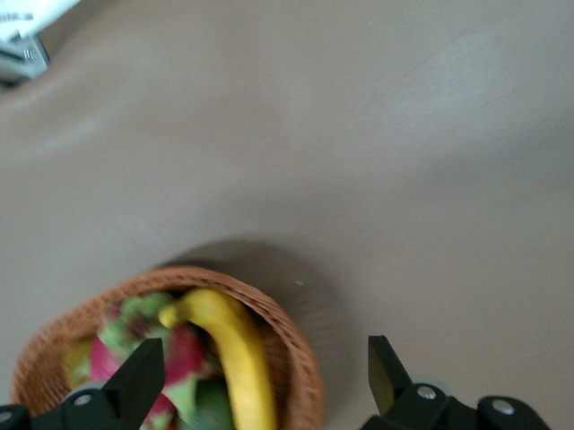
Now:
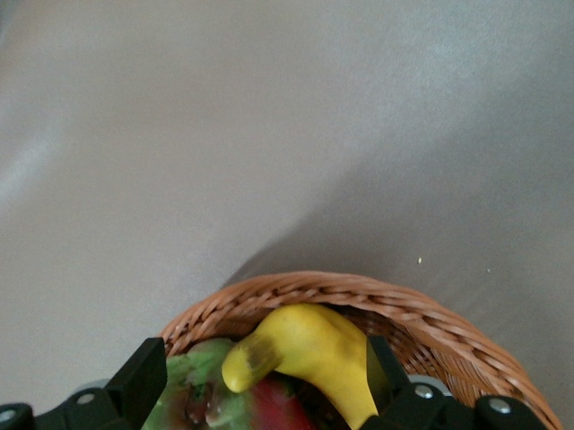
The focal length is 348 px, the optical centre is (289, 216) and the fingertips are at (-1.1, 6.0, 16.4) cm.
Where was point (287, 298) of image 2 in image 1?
[209, 286]
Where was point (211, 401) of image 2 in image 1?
[151, 327]
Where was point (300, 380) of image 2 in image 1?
[202, 329]
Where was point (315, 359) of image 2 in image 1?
[213, 322]
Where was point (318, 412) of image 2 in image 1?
[209, 347]
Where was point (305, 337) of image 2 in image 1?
[211, 309]
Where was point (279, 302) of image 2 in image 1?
[204, 286]
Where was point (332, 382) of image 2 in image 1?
[219, 335]
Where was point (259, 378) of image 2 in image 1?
[180, 323]
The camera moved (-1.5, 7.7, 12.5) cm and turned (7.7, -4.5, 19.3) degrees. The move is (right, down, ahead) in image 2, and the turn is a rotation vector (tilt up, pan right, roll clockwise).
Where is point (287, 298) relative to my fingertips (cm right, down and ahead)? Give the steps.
Match in image 1: (209, 286)
Lens distortion: small
Without the rotation = (209, 286) rotated by (-7.7, 4.5, -19.3) degrees = (270, 353)
Shift in y = 353 - 298 = 55 px
Pixels from centre = 353 - 216 = 137 px
Depth = (focal length * move down - pixels from centre * move ahead) / shift = (348 * 7.7 - 137 * 12.5) / 55 = (2679.6 - 1712.5) / 55 = 967.1 / 55 = 17.6 cm
Right of the camera = (x - centre x) * depth / focal length = (287 - 289) * 17.6 / 348 = -0.1 cm
Down from the camera = (y - centre y) * depth / focal length = (298 - 216) * 17.6 / 348 = 4.1 cm
Offset = (right, down, depth) - fingertips = (-0.1, 4.1, 17.6) - (-1.1, 6.0, 16.4) = (1.0, -1.9, 1.2) cm
Would closing now pinch that exact spot? maybe
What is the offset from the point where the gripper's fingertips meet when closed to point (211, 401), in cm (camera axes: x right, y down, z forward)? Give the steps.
Match in image 1: (151, 327)
Lens distortion: small
Without the rotation = (151, 327) rotated by (-7.7, 4.5, -19.3) degrees = (227, 414)
Shift in x = 227 - 211 = 16 px
Pixels from centre = 227 - 289 = -62 px
Depth = (focal length * move right - pixels from centre * move ahead) / shift = (348 * (-1.5) - (-62) * 12.5) / 16 = (-522 - (-775)) / 16 = 253 / 16 = 15.8 cm
Right of the camera = (x - centre x) * depth / focal length = (211 - 289) * 15.8 / 348 = -3.5 cm
Down from the camera = (y - centre y) * depth / focal length = (401 - 216) * 15.8 / 348 = 8.4 cm
Offset = (right, down, depth) - fingertips = (-3.5, 8.4, 15.8) - (-1.1, 6.0, 16.4) = (-2.4, 2.4, -0.6) cm
Would closing now pinch that exact spot? no
